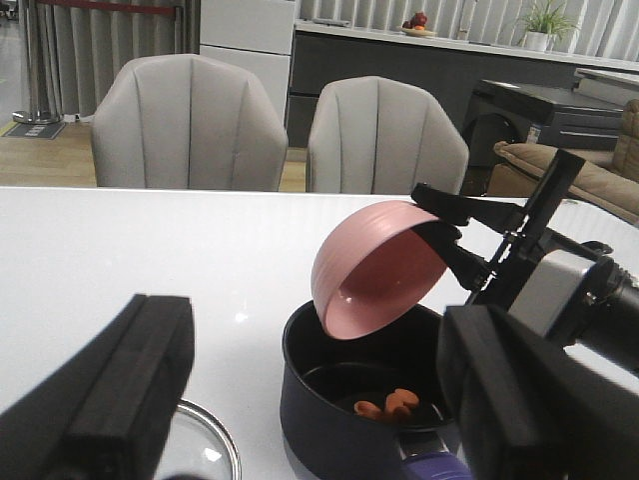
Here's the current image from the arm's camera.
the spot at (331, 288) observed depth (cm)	35.2
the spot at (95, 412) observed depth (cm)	7.2
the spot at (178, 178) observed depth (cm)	132.6
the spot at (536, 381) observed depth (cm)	8.3
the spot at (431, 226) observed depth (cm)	35.9
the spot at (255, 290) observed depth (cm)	62.2
